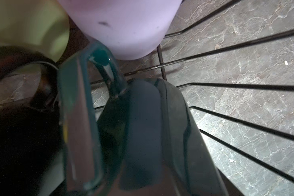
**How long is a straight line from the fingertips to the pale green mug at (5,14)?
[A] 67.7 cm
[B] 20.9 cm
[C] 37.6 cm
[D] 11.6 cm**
D

